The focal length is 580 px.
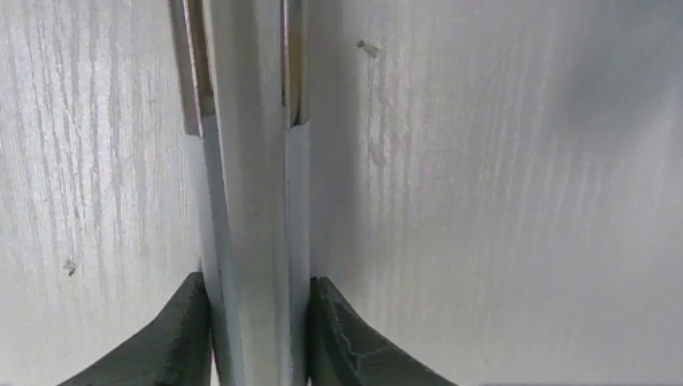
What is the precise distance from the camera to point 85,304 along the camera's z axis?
0.146m

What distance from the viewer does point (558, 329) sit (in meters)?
0.163

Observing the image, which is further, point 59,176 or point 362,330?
point 59,176

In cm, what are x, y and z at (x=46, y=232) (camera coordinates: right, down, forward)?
(-7.5, 1.0, 13.8)

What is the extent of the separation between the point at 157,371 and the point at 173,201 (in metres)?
0.064

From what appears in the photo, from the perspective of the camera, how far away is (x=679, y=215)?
0.511 feet

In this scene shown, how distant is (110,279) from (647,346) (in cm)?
14.7

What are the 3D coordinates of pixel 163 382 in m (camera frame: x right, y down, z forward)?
(-0.024, 0.026, 0.076)

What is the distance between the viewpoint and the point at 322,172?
0.141m

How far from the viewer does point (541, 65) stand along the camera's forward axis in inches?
5.47

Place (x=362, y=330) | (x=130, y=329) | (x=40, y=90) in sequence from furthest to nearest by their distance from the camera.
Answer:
(x=130, y=329) → (x=40, y=90) → (x=362, y=330)

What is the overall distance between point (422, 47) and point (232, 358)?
9.2cm

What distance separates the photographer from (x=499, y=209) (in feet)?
0.491

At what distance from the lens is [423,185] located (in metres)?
0.145

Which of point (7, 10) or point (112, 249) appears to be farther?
point (112, 249)

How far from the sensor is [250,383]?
155mm

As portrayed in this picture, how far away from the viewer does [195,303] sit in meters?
0.115

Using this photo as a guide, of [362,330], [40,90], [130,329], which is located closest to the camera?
[362,330]

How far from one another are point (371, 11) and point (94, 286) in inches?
3.80

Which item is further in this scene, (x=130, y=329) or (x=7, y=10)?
(x=130, y=329)

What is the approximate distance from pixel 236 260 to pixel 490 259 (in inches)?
2.56

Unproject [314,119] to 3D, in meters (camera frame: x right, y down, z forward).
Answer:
(-0.007, -0.017, 0.136)

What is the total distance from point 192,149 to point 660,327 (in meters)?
0.134
